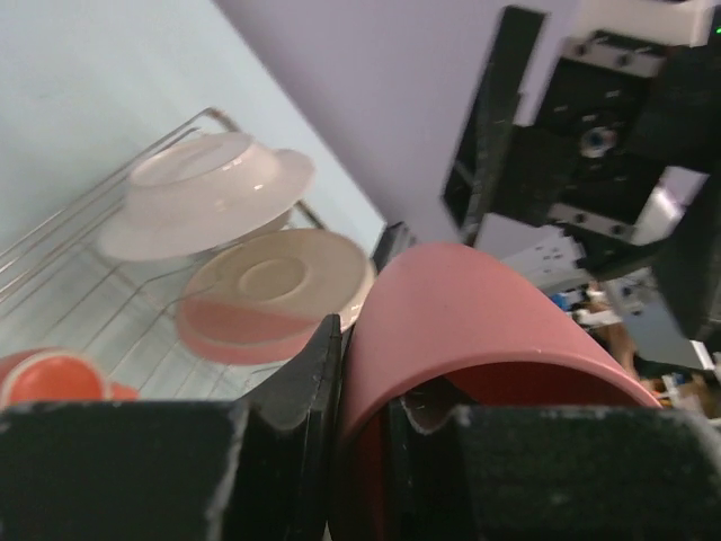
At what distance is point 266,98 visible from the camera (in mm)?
779

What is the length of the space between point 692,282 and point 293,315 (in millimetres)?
300

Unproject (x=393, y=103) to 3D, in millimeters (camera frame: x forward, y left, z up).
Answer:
(856, -57, 333)

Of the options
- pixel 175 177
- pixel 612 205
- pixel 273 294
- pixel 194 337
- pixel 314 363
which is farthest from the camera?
pixel 273 294

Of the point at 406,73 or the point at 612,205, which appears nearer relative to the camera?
the point at 612,205

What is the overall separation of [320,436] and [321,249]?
0.41 meters

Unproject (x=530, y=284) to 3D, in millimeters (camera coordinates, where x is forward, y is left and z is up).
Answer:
(123, -46, -3)

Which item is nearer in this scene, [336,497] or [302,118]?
[336,497]

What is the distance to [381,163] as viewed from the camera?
3.084ft

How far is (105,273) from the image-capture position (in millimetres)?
436

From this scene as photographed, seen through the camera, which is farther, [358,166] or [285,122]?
[358,166]

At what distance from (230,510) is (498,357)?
0.06 meters

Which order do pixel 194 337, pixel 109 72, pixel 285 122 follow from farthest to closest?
1. pixel 285 122
2. pixel 109 72
3. pixel 194 337

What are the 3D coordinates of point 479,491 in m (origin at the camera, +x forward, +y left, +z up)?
(0.030, -0.008, -0.015)

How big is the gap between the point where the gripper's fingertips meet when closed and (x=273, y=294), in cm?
29.2

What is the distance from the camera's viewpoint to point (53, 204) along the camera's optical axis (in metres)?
0.42

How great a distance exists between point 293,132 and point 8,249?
20.52 inches

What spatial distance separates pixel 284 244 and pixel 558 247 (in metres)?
0.37

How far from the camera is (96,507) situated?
0.097ft

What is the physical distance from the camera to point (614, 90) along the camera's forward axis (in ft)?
0.73

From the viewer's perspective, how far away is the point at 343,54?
82.3cm

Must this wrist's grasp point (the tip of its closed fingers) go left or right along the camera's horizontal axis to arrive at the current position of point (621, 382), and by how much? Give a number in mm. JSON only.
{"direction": "right", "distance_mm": 53}

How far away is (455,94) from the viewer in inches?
32.35

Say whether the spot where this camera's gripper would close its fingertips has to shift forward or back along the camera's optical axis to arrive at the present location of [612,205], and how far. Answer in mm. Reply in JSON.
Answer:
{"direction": "forward", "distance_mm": 97}

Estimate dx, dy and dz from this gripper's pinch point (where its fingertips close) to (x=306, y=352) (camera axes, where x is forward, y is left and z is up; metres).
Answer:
(-0.041, 0.012, -0.001)

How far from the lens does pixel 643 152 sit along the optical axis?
222mm

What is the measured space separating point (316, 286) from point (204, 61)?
47.8cm
